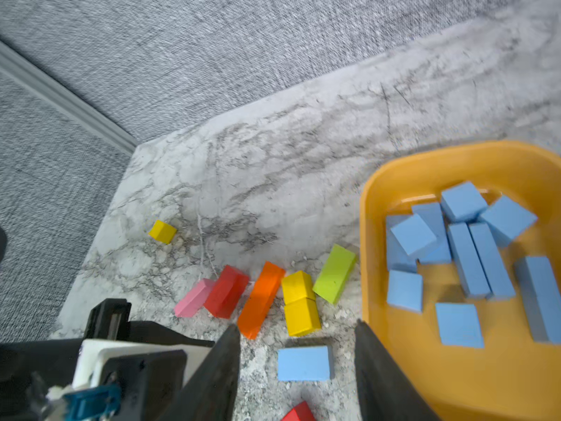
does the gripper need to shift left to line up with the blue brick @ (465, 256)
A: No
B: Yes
A
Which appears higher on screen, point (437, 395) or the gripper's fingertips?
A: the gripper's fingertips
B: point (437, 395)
A
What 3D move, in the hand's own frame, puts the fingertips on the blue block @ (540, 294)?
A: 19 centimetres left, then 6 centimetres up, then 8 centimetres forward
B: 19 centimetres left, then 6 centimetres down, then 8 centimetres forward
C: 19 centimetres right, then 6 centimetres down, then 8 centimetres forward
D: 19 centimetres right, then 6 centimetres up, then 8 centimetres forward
C
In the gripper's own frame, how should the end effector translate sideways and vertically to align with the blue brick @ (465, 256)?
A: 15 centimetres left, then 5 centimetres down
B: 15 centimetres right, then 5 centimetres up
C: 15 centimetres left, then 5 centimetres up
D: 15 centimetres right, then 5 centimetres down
D
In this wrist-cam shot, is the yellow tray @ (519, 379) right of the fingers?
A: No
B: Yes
B
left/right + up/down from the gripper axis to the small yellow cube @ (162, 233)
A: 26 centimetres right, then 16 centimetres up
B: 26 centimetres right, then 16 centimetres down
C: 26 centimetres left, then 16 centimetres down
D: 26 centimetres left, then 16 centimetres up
C
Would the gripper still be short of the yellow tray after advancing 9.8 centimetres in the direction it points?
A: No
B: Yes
A
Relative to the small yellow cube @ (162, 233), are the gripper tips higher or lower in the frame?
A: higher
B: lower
B
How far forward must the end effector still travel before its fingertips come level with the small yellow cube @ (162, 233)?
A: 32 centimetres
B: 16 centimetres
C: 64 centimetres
A
